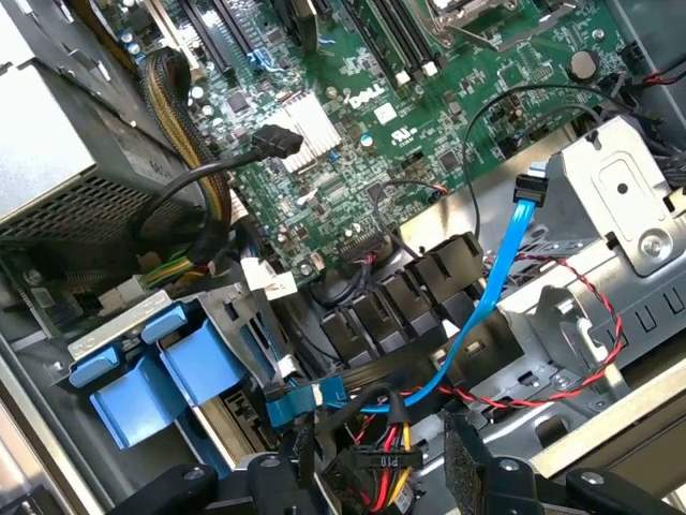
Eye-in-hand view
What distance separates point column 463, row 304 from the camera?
Depth: 23.6 centimetres.
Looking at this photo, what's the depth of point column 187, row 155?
Maybe 22.4 centimetres.
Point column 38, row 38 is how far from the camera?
16.6 centimetres from the camera.
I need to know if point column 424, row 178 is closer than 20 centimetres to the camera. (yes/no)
No
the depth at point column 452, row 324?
I'd estimate 23.3 centimetres.
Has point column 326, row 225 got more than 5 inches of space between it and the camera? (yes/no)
Yes
